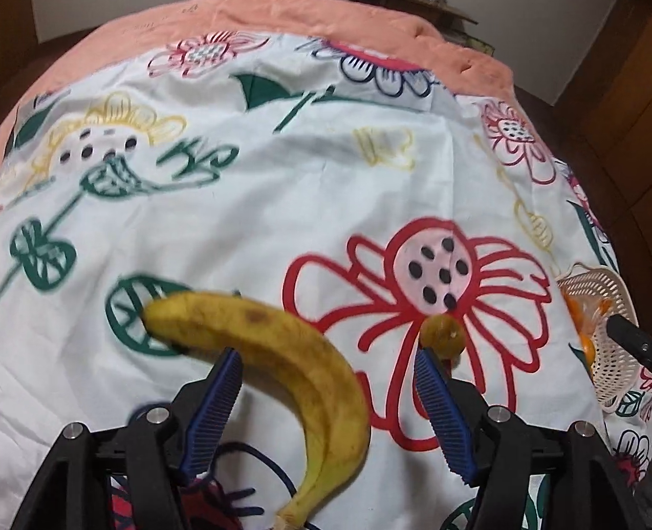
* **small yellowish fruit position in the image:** (441, 337)
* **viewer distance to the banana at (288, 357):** 12.9 cm
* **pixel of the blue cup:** not found
